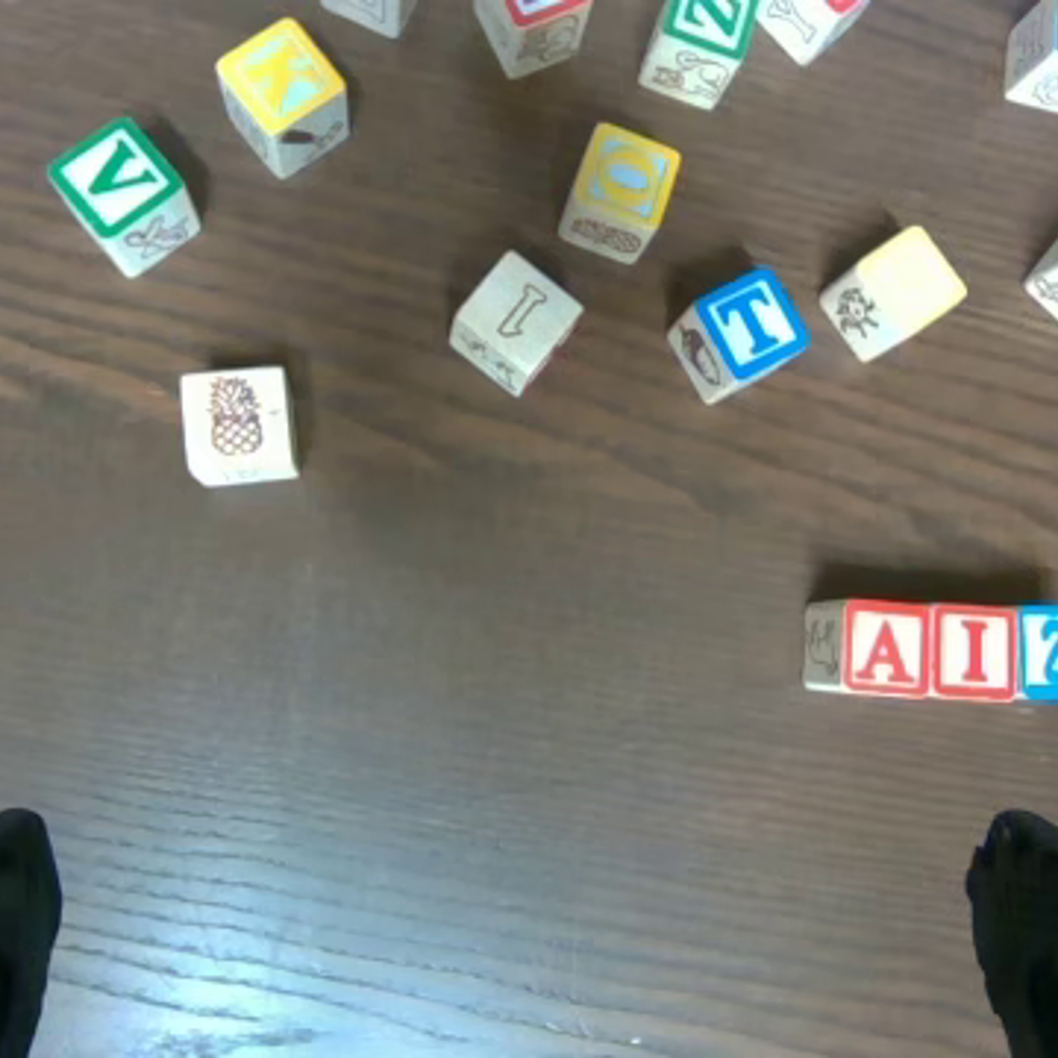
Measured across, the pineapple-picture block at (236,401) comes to 3 cm.
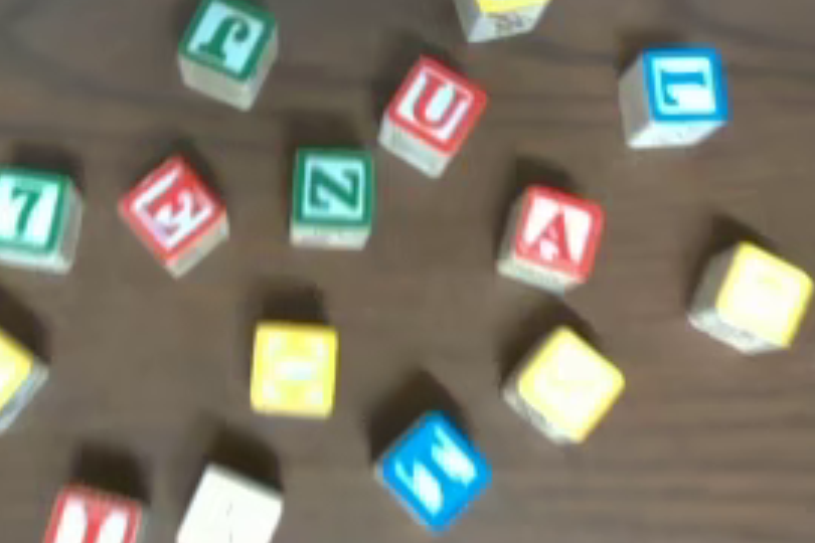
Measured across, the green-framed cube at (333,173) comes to 3 cm.
